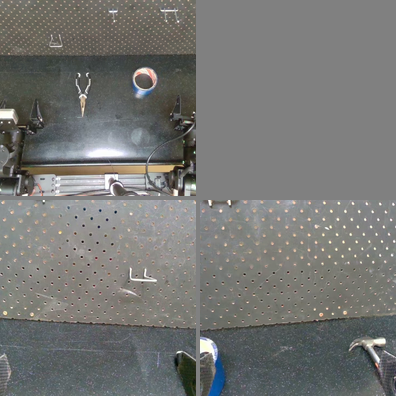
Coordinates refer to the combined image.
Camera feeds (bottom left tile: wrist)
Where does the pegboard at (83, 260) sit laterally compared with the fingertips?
Left 2.7 cm
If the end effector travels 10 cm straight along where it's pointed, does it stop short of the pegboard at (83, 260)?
Yes
